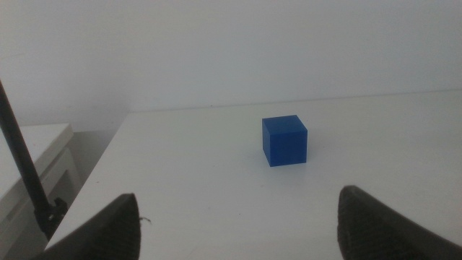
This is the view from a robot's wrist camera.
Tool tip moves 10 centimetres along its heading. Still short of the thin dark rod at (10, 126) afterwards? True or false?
True.
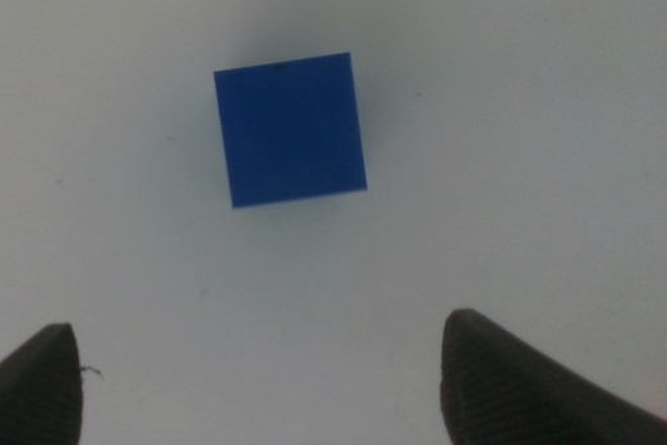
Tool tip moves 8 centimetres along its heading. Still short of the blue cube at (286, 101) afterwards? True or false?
True.
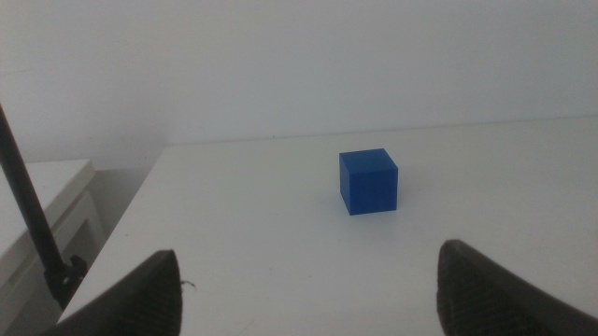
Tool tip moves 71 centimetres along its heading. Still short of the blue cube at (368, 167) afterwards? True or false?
False.
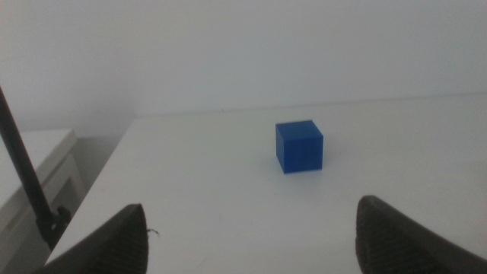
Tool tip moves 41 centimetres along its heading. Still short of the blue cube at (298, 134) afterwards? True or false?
False.
